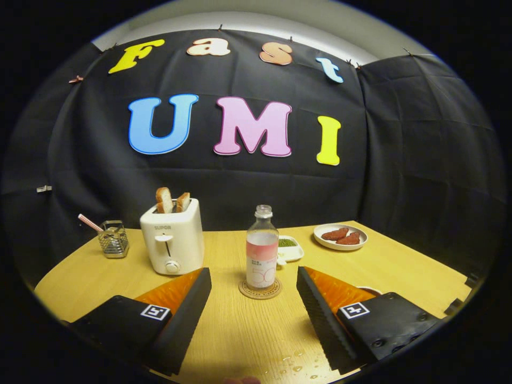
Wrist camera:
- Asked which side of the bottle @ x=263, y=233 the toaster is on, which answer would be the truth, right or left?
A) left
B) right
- A) left
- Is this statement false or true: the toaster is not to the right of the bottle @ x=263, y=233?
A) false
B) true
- B) true
